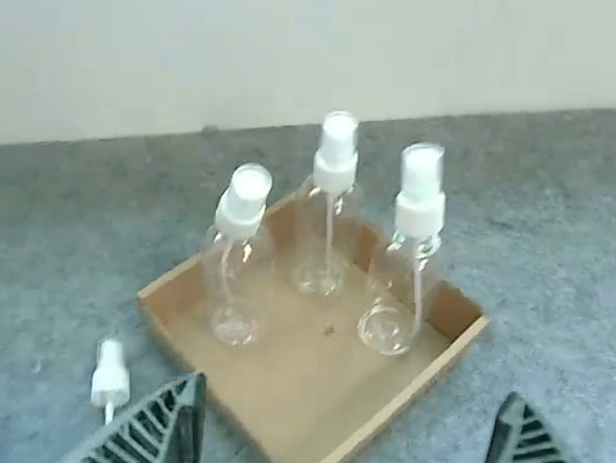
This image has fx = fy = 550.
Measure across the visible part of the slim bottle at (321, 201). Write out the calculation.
Actual size ≈ 4.0 cm
Edge pixels: (297, 200), (360, 205)
Size in pixels = √((360 - 297)² + (205 - 200)²) = 63 px
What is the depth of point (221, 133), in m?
0.494
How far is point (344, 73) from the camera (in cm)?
44.9
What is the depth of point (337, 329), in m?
0.370
